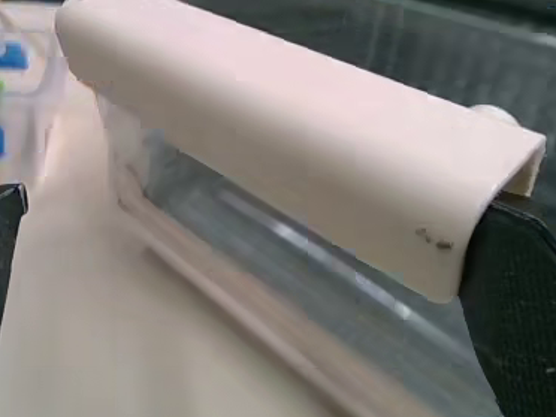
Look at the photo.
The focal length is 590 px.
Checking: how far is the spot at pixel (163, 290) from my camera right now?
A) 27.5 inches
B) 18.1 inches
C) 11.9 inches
C
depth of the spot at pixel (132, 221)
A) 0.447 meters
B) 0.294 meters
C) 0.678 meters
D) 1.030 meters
B
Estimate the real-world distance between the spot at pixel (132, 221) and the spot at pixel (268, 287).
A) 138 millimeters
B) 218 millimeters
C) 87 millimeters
C
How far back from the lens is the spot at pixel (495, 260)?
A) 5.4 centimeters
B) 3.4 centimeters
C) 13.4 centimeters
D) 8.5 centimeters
D
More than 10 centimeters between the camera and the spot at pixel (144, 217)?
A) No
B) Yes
B
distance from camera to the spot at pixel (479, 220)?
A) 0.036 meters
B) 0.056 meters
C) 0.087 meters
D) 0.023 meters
C
